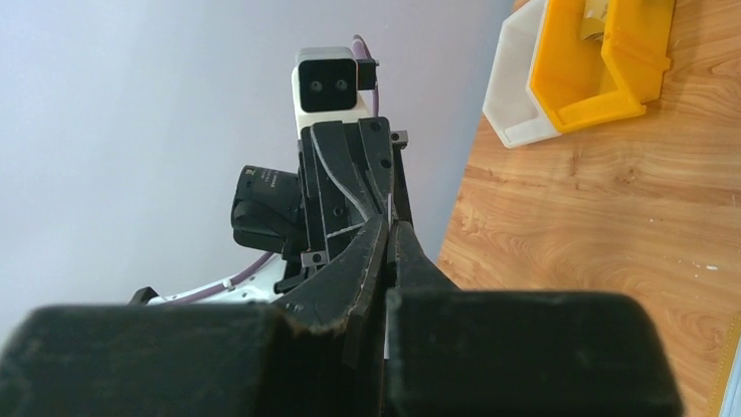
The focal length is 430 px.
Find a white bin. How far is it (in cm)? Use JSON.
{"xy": [517, 118], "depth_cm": 61.1}
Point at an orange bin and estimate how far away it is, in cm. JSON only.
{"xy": [594, 82], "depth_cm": 50.4}
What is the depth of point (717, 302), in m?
0.30
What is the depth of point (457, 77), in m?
0.86
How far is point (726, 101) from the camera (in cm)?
34.4
